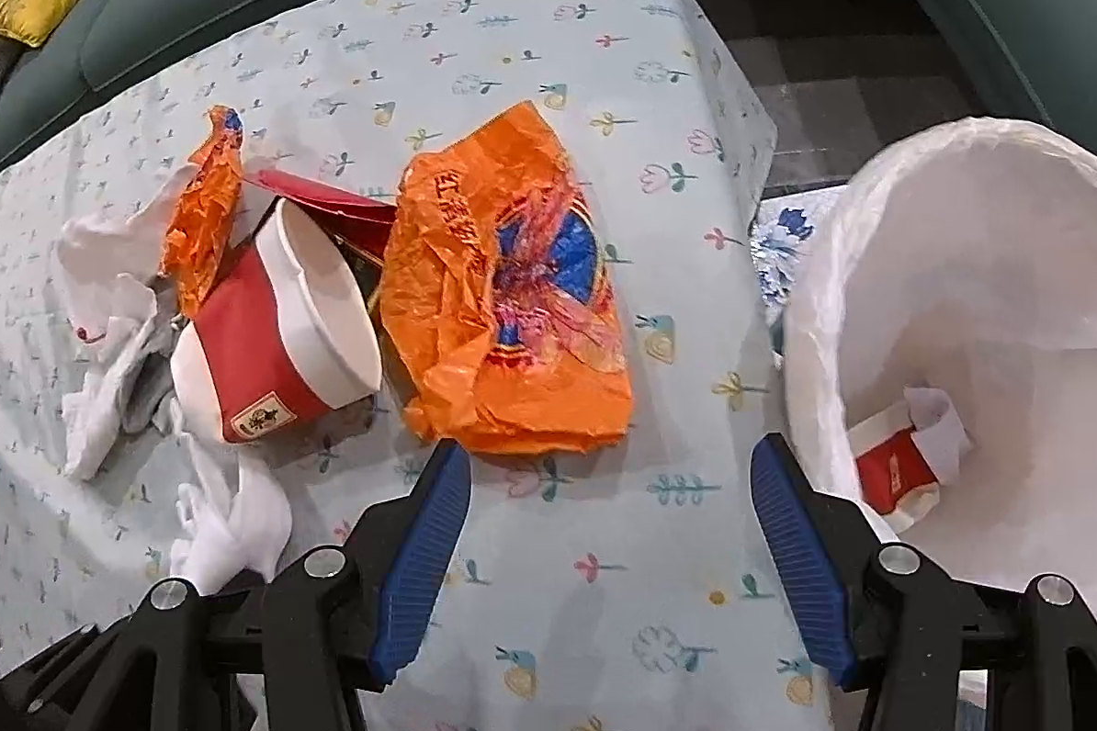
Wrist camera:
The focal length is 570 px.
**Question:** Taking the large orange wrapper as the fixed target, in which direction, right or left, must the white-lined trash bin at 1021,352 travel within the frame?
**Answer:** left

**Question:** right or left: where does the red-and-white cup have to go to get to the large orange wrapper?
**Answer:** left

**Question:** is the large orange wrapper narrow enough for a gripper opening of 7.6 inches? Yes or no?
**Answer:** yes

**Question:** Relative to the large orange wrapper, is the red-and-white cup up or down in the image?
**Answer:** down

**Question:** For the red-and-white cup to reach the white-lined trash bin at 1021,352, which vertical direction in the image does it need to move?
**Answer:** up

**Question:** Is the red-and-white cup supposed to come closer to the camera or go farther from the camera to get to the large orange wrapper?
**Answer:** closer

